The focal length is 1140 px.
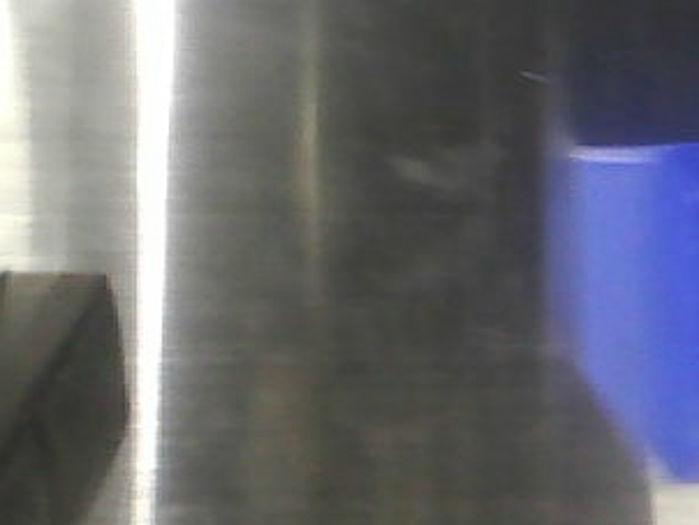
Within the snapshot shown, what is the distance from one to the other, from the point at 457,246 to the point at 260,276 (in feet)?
0.129

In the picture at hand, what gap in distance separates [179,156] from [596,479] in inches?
4.14

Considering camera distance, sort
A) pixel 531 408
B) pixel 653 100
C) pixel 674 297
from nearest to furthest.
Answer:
pixel 674 297 → pixel 653 100 → pixel 531 408

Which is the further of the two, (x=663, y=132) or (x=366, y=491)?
(x=366, y=491)

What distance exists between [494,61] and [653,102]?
1.25 inches

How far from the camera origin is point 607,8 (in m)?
0.213

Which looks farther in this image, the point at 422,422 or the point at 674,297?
the point at 422,422

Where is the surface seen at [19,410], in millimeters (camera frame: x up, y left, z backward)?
(-12, 26, -100)

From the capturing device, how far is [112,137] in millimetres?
226

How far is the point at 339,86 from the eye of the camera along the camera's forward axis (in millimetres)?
225

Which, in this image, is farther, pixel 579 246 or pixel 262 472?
pixel 262 472

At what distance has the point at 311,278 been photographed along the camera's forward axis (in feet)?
0.763

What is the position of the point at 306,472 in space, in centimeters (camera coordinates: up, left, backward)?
(-4.1, 0.8, -23.9)

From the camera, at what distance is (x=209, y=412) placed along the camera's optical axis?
23.7cm

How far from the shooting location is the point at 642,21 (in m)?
0.215

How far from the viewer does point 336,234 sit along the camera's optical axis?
0.231 meters

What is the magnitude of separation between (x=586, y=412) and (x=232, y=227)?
0.262 feet

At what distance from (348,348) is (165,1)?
0.077m

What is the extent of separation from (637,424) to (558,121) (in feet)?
0.194

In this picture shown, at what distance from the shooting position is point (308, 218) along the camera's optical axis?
23.1 cm

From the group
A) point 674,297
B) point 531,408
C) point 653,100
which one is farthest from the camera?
point 531,408

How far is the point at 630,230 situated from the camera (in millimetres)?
179

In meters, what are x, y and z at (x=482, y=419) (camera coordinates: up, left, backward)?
(-0.032, -0.027, -0.237)
